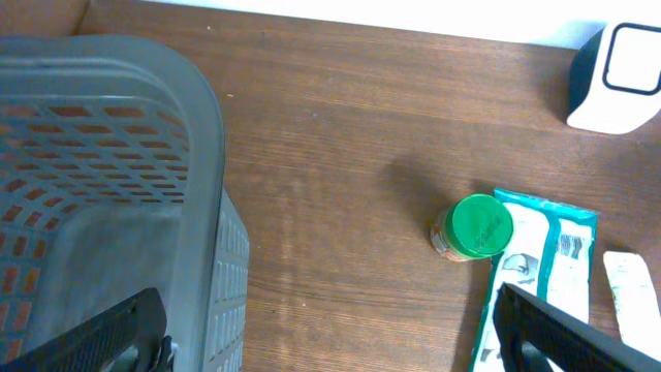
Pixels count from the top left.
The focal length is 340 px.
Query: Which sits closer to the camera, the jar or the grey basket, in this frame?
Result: jar
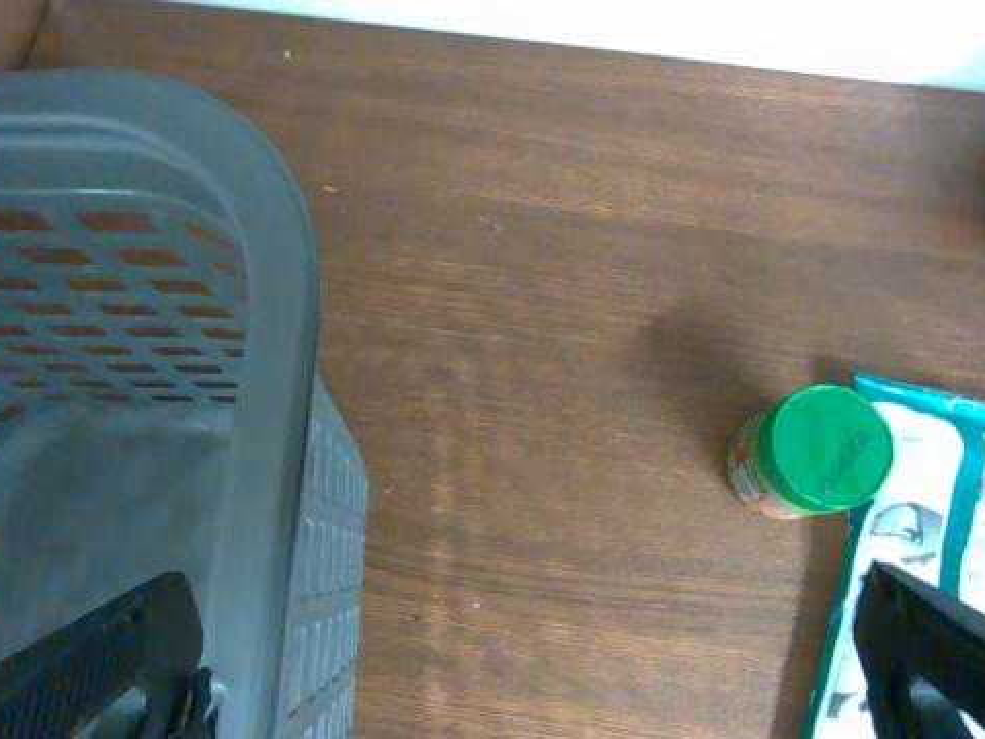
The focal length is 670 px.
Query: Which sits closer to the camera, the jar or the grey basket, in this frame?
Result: jar
